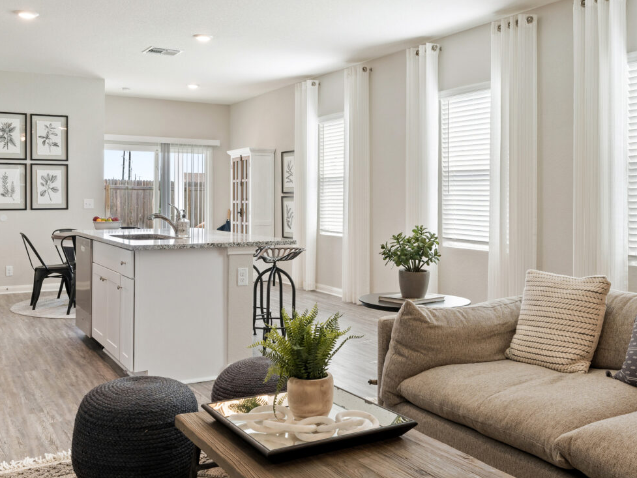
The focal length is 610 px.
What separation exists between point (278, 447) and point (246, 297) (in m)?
2.48

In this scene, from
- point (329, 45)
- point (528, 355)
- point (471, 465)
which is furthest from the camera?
point (329, 45)

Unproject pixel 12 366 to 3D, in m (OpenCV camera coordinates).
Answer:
(-2.07, 0.86, 4.14)

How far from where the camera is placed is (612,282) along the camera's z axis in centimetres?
421

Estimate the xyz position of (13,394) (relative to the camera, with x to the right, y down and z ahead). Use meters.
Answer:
(-1.76, 0.90, 3.54)

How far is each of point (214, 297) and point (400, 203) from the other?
2925 mm

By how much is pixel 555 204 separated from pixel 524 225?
280mm

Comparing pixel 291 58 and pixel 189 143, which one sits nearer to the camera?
pixel 291 58

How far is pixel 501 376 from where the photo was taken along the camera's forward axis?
93.2 inches

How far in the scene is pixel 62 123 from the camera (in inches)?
299

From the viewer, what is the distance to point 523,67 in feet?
15.8

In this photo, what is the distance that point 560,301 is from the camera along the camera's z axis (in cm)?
260

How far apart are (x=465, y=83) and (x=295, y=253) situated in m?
2.25

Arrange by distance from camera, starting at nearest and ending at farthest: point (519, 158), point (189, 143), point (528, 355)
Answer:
1. point (528, 355)
2. point (519, 158)
3. point (189, 143)

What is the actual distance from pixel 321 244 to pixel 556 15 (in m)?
3.94

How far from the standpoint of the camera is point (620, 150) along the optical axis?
418 centimetres

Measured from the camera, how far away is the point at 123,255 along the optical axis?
12.5ft

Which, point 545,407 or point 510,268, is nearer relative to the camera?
point 545,407

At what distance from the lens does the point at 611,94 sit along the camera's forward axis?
418 cm

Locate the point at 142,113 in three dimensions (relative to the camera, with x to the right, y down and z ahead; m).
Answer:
(-2.64, -1.88, 9.20)

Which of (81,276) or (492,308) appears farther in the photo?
(81,276)

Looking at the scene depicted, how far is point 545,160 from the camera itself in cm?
476

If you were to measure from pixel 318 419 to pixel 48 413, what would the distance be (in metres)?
2.14
